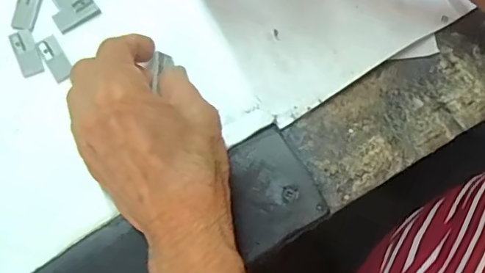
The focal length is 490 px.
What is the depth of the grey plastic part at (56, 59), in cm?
29.2
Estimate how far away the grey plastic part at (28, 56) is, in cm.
29.2
